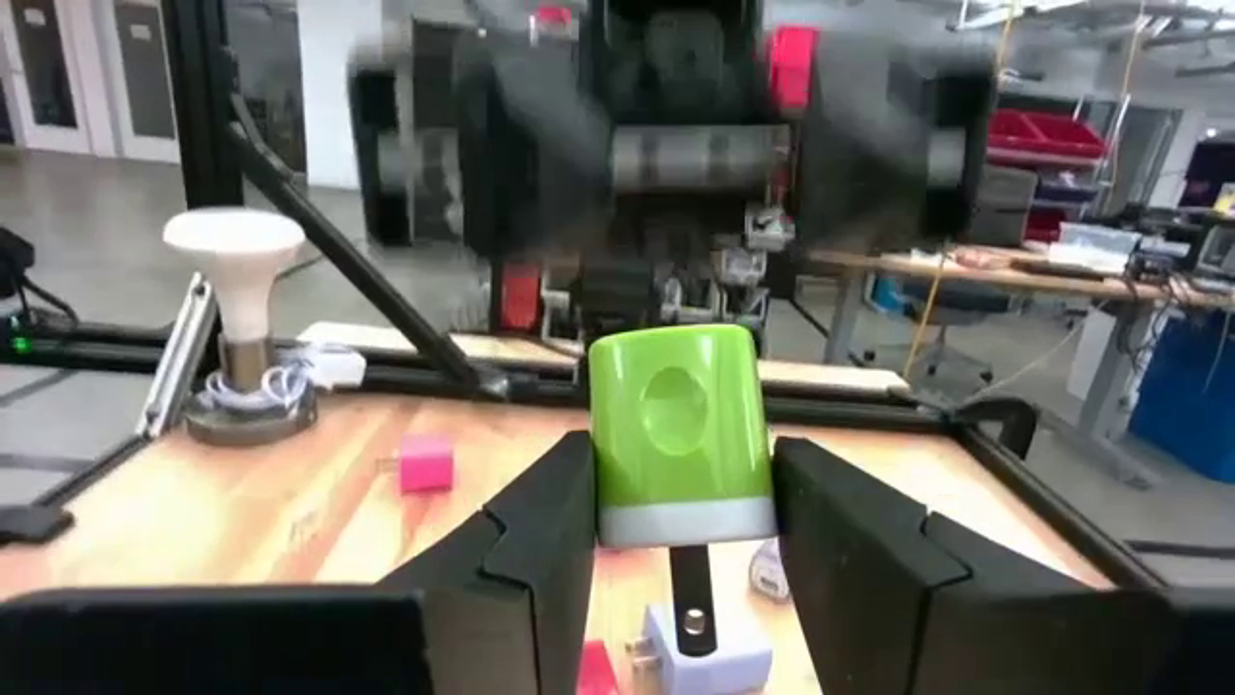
<question>To approach the pink charger cube at column 427, row 452 from the side away from the green block at column 680, row 427, do I come in from the right or left, in the camera view?</question>
<answer>Left.</answer>
<question>If something were placed exactly halfway between the pink charger cube at column 427, row 452 and the green block at column 680, row 427, would it appear to the right of the pink charger cube at column 427, row 452?</question>
<answer>Yes.</answer>
